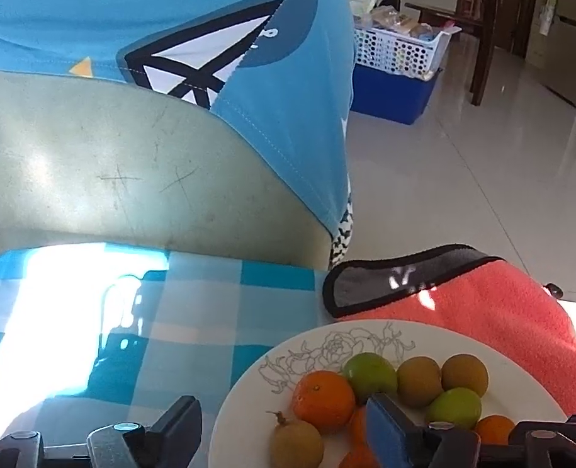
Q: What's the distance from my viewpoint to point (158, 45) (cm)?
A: 28.3 cm
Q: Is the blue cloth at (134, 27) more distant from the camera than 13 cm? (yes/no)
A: yes
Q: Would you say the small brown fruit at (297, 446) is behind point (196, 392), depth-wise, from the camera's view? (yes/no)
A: no
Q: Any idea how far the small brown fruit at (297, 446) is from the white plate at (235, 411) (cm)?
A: 4.2 cm
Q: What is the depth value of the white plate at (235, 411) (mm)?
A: 230 mm
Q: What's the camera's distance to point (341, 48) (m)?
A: 0.303 m
